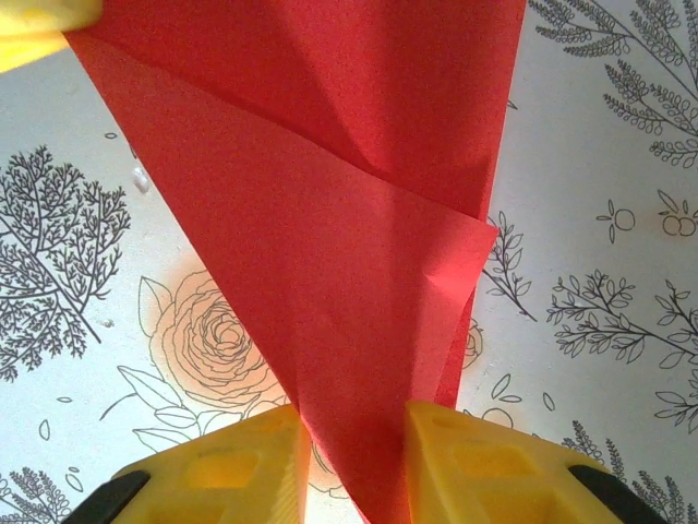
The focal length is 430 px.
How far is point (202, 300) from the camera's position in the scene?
0.372 ft

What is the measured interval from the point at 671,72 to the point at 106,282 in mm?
162

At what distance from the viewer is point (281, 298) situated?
102mm

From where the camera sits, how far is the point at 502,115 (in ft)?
0.367

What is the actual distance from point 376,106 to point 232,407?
0.087m

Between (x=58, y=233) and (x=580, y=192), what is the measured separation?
141 millimetres

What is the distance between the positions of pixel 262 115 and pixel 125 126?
0.107ft

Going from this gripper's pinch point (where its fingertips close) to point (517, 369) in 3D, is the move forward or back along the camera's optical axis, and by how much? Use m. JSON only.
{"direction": "forward", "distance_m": 0.020}

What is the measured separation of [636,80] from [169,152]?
0.402 ft

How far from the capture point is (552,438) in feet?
0.371

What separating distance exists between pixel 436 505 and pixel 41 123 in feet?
0.430

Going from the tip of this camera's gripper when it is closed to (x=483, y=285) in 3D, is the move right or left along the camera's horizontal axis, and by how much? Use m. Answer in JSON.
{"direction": "right", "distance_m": 0.034}

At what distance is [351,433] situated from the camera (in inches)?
3.98

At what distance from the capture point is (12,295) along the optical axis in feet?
0.372

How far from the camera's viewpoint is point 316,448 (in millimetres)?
112

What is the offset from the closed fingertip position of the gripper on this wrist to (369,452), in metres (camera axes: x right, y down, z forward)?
(0.003, 0.010, 0.008)

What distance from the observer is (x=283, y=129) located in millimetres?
104

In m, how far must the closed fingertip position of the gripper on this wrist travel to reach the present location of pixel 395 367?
0.017

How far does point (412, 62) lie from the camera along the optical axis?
0.106m

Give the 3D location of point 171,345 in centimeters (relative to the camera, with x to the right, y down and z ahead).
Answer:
(-4.8, 2.2, 11.3)

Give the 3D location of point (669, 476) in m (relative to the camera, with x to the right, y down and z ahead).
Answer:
(0.085, 0.058, 0.113)

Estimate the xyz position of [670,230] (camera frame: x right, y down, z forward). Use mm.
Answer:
(85, -8, 113)
